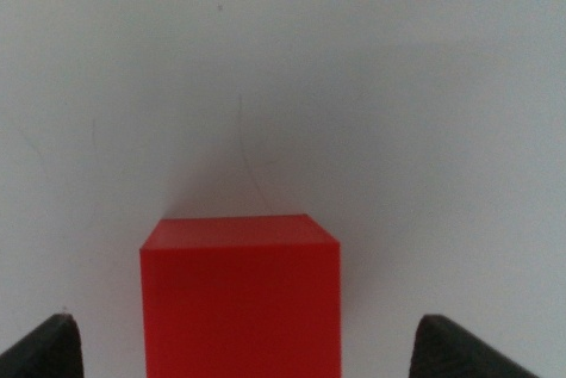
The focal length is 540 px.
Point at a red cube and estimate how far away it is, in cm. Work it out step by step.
Location: (242, 311)
Edges: (144, 324), (339, 321)
Size in pixels = √((339 - 144)² + (324 - 321)²) = 195 px
Real size ≈ 4.9 cm
Depth = focal length × real size / size in pixels = 540 × 4.9 / 195 = 13.6 cm
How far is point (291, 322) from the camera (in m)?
0.135
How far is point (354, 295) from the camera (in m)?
0.179
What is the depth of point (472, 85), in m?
0.167
